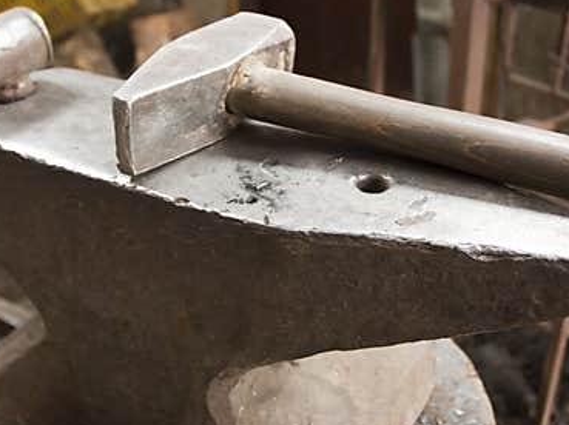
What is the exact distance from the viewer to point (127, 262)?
1140 mm

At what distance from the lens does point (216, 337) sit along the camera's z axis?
1118 mm

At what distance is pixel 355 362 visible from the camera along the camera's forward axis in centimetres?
134

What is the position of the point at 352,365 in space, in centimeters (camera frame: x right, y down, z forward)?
(12, 27, 133)

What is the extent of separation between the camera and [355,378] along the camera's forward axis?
4.33ft

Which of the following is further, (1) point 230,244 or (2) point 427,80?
(2) point 427,80

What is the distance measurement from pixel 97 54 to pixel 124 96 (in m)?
3.37

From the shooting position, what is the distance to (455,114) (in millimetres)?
996

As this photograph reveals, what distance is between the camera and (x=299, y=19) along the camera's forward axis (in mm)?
4597

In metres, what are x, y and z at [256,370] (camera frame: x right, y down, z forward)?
(-0.04, 0.25, 1.22)

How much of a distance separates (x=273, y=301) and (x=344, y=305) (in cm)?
10

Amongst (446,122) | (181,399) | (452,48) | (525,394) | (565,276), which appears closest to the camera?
(565,276)

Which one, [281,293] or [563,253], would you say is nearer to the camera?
[563,253]

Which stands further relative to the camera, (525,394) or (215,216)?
(525,394)

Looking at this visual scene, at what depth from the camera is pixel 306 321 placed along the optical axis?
3.31ft

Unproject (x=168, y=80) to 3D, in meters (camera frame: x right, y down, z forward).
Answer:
(-0.15, -0.17, 1.04)

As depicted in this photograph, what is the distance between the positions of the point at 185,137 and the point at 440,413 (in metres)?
0.79

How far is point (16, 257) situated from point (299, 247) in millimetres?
577

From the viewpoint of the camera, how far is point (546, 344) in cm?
308

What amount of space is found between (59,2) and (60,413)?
309 cm

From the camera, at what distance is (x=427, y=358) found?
57.5 inches

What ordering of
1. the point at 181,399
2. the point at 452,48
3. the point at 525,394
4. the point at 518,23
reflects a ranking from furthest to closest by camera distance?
the point at 518,23 → the point at 525,394 → the point at 452,48 → the point at 181,399

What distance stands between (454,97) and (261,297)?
140 centimetres
